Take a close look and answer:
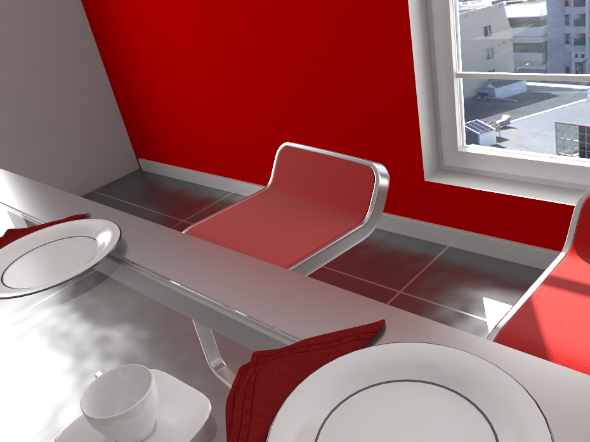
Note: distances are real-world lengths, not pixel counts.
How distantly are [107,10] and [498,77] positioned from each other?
2.53m

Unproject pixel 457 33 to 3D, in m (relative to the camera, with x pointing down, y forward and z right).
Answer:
(-0.72, 2.17, 0.63)

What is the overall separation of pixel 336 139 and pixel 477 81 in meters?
0.73

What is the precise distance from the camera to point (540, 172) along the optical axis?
2.18m

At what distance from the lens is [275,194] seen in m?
1.54

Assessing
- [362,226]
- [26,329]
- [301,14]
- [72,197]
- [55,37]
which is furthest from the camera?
[55,37]

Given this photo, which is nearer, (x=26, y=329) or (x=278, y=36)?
(x=26, y=329)

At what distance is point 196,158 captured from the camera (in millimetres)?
3650

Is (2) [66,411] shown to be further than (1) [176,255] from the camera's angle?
No

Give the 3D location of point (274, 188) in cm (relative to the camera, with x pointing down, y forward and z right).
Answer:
(-9, 157, -6)

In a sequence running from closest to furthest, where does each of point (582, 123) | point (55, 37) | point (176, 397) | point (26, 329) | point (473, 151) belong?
point (176, 397) → point (26, 329) → point (582, 123) → point (473, 151) → point (55, 37)

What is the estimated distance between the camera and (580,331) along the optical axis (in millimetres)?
865

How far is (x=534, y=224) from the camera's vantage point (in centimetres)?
218

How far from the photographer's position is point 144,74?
3608 millimetres

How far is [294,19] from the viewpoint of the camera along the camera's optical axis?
2.54 meters

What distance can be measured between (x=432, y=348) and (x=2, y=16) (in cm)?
370

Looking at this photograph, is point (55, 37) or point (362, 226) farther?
point (55, 37)

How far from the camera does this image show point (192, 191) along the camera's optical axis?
3.66 meters

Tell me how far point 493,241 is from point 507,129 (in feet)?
1.52

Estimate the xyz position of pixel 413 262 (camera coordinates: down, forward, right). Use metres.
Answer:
(0.18, 2.45, 0.52)

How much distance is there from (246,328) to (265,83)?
2.40 meters

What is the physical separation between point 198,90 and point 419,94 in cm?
148

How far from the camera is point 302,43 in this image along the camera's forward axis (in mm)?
2569
